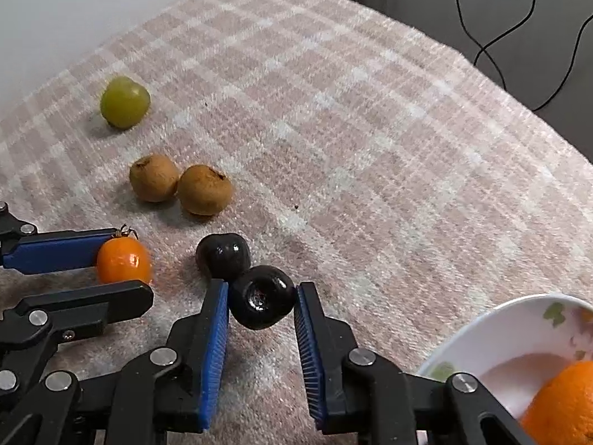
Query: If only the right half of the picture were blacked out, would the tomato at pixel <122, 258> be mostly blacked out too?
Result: No.
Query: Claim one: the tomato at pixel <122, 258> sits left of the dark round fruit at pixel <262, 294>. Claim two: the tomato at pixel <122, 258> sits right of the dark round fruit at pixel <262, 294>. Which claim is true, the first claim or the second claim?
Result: The first claim.
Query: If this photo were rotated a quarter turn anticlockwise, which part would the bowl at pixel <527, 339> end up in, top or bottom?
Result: Top.
